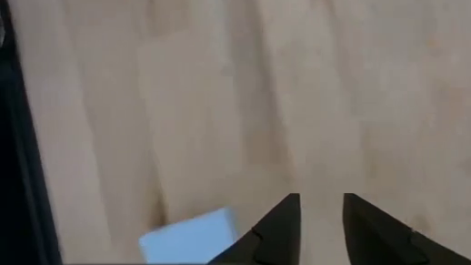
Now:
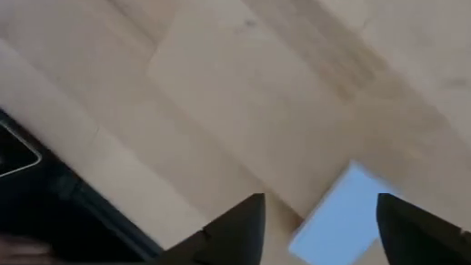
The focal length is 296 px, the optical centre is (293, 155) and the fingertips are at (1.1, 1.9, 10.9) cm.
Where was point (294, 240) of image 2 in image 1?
[146, 235]
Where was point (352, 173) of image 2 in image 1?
[218, 214]
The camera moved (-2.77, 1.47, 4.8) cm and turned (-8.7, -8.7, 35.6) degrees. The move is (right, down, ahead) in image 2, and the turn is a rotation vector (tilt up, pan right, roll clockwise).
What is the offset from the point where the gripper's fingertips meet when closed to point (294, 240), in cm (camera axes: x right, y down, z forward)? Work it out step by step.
Match in image 1: (146, 235)
Lens distortion: small
Without the rotation = (146, 235) rotated by (8.7, 8.7, -35.6) degrees = (254, 239)
Disparity in x = 254 - 294 = -40 px
Pixels from centre = 254 - 293 = -39 px
Depth = (focal length * move right - pixels from centre * move ahead) / disparity = (296 * (-2.77) - (-39) * 4.8) / (-40) = (-819.92 - (-187.2)) / (-40) = -632.72 / (-40) = 15.8 cm
Right of the camera = (x - centre x) * depth / focal length = (294 - 293) * 15.8 / 296 = 0.1 cm
Down from the camera = (y - centre y) * depth / focal length = (240 - 155) * 15.8 / 296 = 4.5 cm
Offset = (right, down, depth) - fingertips = (0.1, 4.5, 15.8) - (1.1, 1.9, 10.9) = (-1.0, 2.6, 4.9) cm
Would the fingertips close on that exact spot? no
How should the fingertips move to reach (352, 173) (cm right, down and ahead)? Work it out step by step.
Match in image 1: (218, 214)
Lens distortion: small
Without the rotation = (218, 214) rotated by (8.7, 8.7, -35.6) degrees = (296, 188)
Disparity in x = 296 - 352 = -56 px
Pixels from centre = 296 - 293 = 3 px
Depth = (focal length * move right - pixels from centre * move ahead) / disparity = (296 * (-2.77) - 3 * 4.8) / (-56) = (-819.92 - 14.4) / (-56) = -834.32 / (-56) = 14.9 cm
Right of the camera = (x - centre x) * depth / focal length = (352 - 293) * 14.9 / 296 = 3.0 cm
Down from the camera = (y - centre y) * depth / focal length = (173 - 155) * 14.9 / 296 = 0.9 cm
Offset = (right, down, depth) - fingertips = (3.0, 0.9, 14.9) - (1.1, 1.9, 10.9) = (1.9, -1.0, 4.0) cm
Would the fingertips close on that exact spot? no
